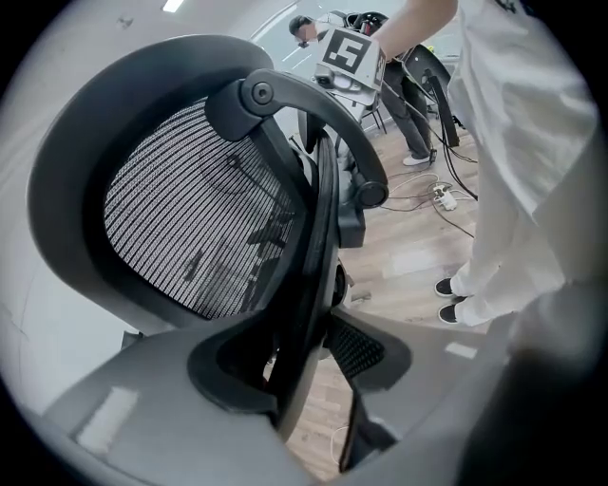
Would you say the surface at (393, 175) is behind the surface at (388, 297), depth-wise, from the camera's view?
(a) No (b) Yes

(b) Yes

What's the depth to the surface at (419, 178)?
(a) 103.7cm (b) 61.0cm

(a) 103.7cm

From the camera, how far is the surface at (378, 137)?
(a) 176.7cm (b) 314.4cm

(a) 176.7cm

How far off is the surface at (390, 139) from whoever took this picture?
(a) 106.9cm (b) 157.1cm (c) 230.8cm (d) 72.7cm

(b) 157.1cm

